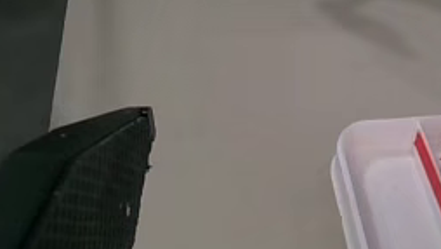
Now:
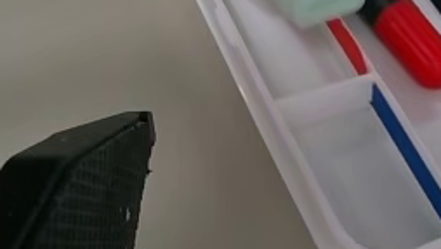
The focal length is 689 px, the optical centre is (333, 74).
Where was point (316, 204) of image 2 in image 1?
out of view
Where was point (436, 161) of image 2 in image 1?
out of view
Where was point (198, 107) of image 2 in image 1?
out of view
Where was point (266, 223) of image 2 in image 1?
out of view
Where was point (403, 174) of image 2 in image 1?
out of view
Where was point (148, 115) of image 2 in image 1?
on the gripper
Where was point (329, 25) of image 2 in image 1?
out of view
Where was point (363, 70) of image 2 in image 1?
out of view
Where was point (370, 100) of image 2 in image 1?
out of view
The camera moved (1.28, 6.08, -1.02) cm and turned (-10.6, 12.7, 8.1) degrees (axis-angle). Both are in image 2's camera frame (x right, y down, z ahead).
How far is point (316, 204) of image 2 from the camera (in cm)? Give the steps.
In image 1: out of view, so can't triangulate
Estimated depth ≈ 19.8 cm
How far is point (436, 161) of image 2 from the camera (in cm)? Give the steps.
In image 1: out of view, so can't triangulate
Estimated depth ≈ 22.6 cm
